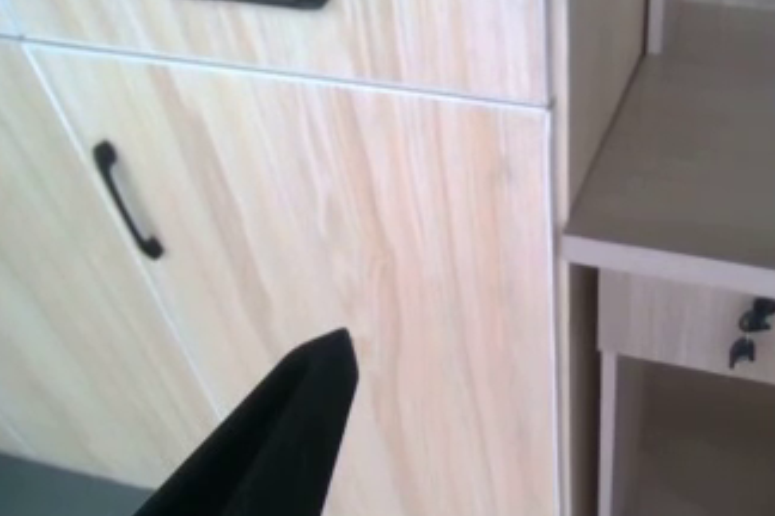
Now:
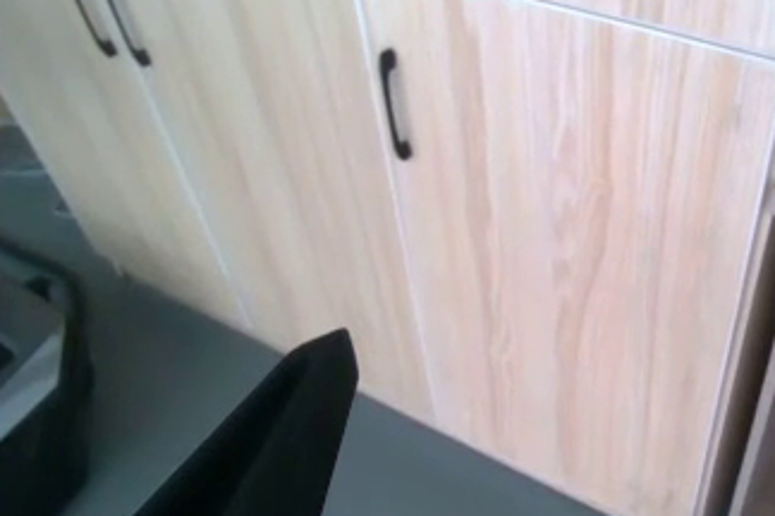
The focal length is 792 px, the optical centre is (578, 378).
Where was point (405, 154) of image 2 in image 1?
[155, 251]
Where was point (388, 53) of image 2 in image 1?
[104, 147]
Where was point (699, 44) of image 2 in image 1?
[447, 98]
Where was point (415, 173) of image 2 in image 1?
[172, 269]
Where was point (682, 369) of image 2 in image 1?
[514, 424]
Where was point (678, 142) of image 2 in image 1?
[451, 201]
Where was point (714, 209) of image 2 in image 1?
[505, 263]
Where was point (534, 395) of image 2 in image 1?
[368, 474]
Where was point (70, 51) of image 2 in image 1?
out of view
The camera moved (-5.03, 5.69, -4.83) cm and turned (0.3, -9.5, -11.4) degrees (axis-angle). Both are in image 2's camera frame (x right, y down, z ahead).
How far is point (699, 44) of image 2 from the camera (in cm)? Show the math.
Match in image 1: (447, 98)
Lens distortion: small
With the camera's turn undone = (447, 98) rotated by (-0.3, 9.5, 11.4) degrees = (635, 98)
Parallax in x = 635 - 699 = -64 px
Pixels from centre = 635 - 578 = 57 px
Depth = (focal length · move right - pixels from centre · move ahead) / parallax = (792 · (-5.03) - 57 · (-4.83)) / (-64) = (-3983.76 - (-275.31)) / (-64) = -3708.45 / (-64) = 57.9 cm
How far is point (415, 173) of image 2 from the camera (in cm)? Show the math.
Match in image 1: (172, 269)
Lens distortion: small
With the camera's turn undone = (172, 269) rotated by (-0.3, 9.5, 11.4) degrees = (352, 219)
Parallax in x = 352 - 415 = -63 px
Pixels from centre = 352 - 578 = -226 px
Depth = (focal length · move right - pixels from centre · move ahead) / parallax = (792 · (-5.03) - (-226) · (-4.83)) / (-63) = (-3983.76 - 1091.58) / (-63) = -5075.34 / (-63) = 80.6 cm
